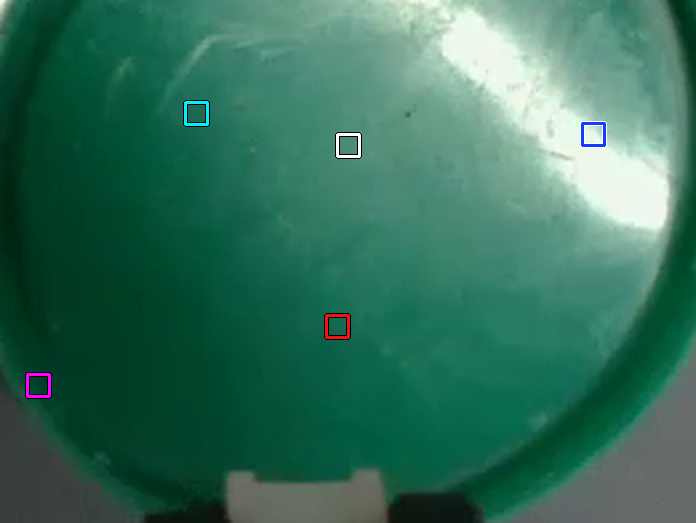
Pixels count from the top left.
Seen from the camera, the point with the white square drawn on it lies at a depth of 18.7 centimeters.
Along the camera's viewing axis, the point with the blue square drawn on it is 19.2 centimeters out.
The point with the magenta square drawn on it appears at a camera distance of 19.1 centimeters.
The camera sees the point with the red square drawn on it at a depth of 19.4 centimeters.
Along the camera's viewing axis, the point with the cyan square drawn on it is 18.3 centimeters out.
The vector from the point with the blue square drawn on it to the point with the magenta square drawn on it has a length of 7.2 centimeters.
